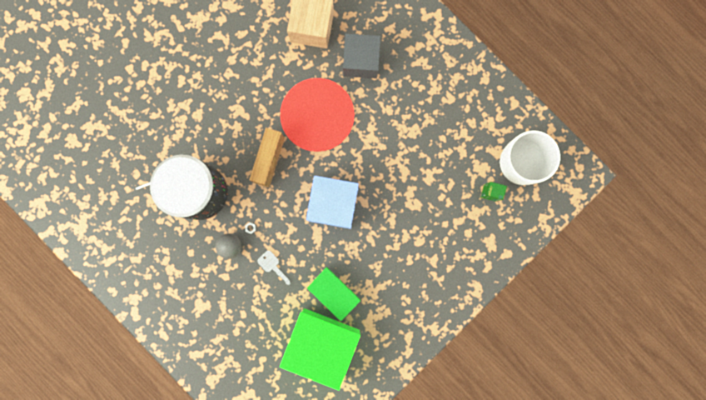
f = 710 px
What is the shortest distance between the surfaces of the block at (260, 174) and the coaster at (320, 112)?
4 millimetres
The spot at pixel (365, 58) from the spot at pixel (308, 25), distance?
84 millimetres
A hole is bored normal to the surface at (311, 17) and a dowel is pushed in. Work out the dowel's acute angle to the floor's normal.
0 degrees
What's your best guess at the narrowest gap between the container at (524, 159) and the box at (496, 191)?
16 millimetres
